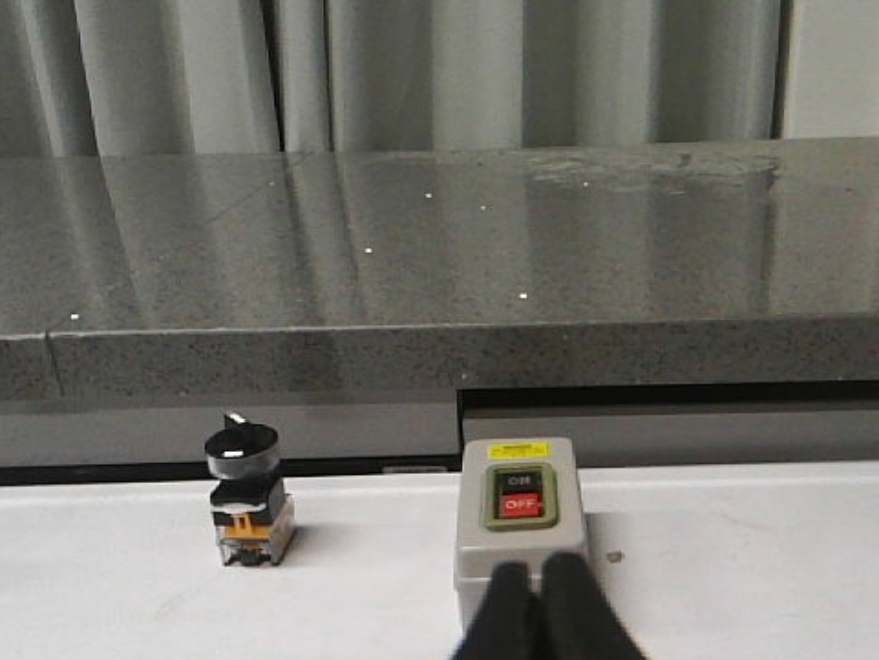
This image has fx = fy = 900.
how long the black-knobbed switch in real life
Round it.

7 cm

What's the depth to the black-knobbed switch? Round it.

44 cm

